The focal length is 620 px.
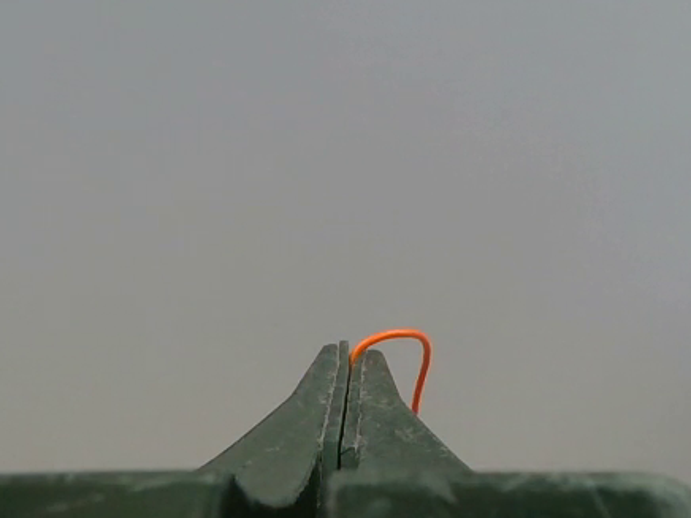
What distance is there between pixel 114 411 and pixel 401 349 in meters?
0.274

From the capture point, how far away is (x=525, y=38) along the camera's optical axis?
0.552 m

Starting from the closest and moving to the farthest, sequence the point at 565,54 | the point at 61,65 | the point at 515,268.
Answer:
1. the point at 61,65
2. the point at 565,54
3. the point at 515,268

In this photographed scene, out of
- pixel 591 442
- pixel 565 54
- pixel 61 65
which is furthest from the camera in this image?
pixel 591 442

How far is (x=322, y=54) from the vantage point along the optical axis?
51.6cm

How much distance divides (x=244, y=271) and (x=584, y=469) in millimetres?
470

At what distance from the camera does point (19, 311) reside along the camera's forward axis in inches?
20.58

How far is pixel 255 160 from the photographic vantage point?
529 millimetres

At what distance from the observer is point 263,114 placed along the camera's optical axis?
52.0 centimetres

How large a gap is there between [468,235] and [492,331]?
110 millimetres

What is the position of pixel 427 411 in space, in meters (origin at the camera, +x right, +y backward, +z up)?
(0.086, -0.643, -0.160)

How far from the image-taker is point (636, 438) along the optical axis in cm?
71.6

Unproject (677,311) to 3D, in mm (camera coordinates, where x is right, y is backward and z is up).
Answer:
(374, -674, -59)

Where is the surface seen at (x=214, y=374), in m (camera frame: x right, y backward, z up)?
(-0.121, -0.578, -0.108)

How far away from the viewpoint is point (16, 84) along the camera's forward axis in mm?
474

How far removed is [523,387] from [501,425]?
0.163 ft

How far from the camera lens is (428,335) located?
61.7 centimetres

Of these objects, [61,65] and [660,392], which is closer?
[61,65]

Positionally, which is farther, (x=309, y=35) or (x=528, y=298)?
(x=528, y=298)

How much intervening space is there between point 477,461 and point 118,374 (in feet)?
1.278

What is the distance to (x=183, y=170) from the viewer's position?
0.518 meters

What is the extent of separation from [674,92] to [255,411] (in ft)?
1.682
